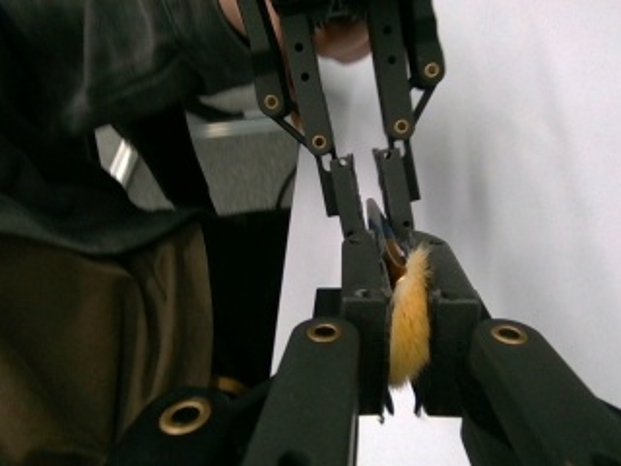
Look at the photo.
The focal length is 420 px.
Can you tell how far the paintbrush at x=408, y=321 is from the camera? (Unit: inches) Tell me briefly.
Looks like 3.0 in.

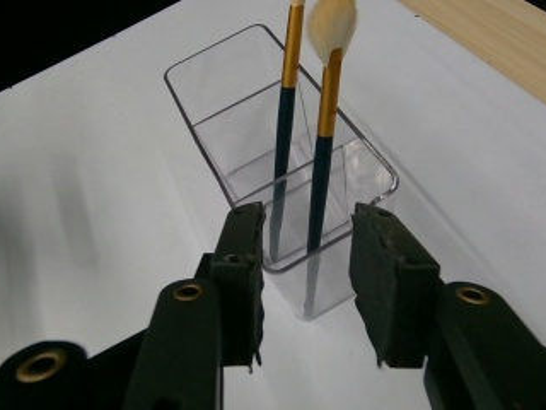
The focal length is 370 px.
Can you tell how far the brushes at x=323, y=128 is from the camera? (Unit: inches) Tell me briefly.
Looks like 6.3 in.

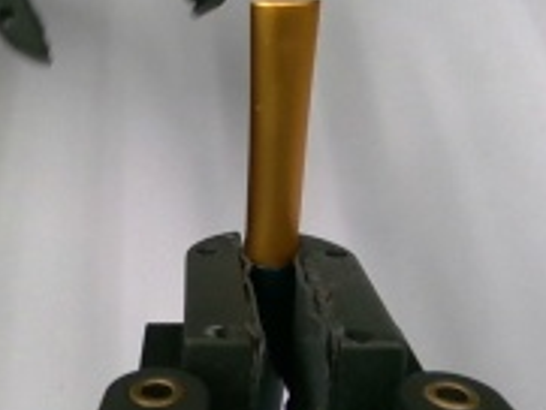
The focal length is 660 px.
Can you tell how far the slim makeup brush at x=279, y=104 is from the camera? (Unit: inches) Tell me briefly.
Looks like 3.0 in.

